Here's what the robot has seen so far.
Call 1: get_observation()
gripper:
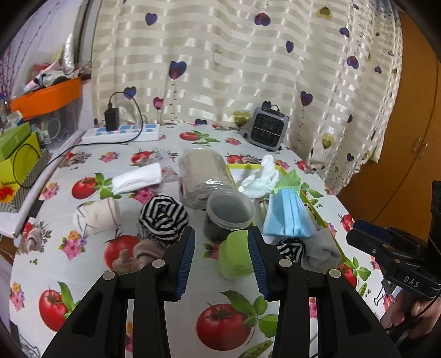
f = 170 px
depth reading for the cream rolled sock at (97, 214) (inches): 8
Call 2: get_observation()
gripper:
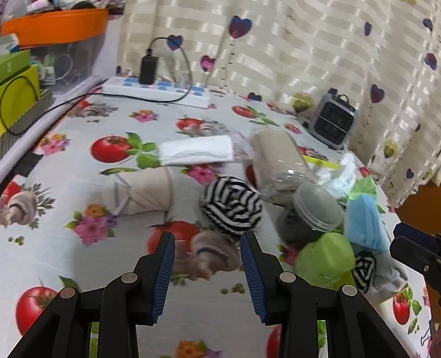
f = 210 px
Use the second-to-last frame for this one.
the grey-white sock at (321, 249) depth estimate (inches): 8
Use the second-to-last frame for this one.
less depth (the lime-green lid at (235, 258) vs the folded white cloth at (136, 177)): lime-green lid
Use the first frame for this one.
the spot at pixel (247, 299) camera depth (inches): 8
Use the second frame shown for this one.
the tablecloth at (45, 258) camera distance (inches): 6
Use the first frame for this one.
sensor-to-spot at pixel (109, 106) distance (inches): 15
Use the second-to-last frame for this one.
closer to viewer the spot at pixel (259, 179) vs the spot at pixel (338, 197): spot at pixel (259, 179)
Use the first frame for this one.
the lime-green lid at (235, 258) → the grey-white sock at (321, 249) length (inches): 6
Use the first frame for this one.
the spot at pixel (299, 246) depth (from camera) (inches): 9
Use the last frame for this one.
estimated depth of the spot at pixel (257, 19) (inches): 17
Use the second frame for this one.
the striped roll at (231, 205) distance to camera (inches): 10
